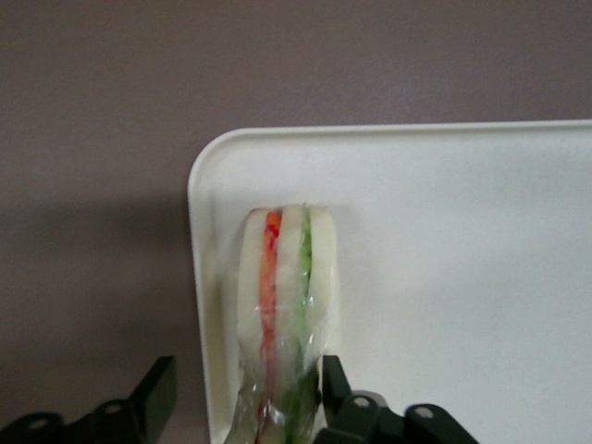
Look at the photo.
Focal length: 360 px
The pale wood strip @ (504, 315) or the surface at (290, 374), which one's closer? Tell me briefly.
There isn't a pale wood strip in this view.
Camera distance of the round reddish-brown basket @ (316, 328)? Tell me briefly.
I can't find the round reddish-brown basket in this picture.
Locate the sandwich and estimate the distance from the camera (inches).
(286, 286), 6.0 inches
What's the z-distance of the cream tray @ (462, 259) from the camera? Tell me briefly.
The cream tray @ (462, 259) is at a depth of 8.9 inches.
